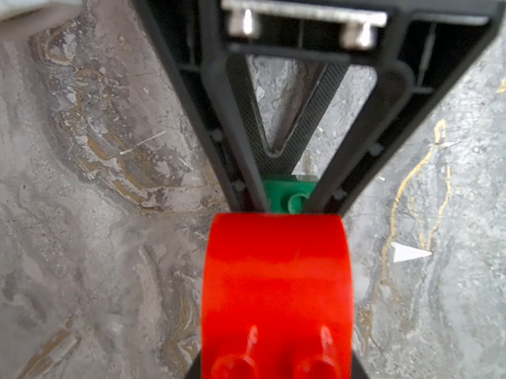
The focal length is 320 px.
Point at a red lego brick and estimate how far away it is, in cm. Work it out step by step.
Position in the image: (277, 291)
Endpoints: (202, 333), (351, 333)
Span in pixels = 351 - 202 = 149 px
Actual span ≈ 3.2 cm
Distance from the camera = focal length · actual span / span in pixels = 320 · 3.2 / 149 = 6.9 cm
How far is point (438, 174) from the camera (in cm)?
15.7
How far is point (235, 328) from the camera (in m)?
0.069
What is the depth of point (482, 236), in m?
0.159
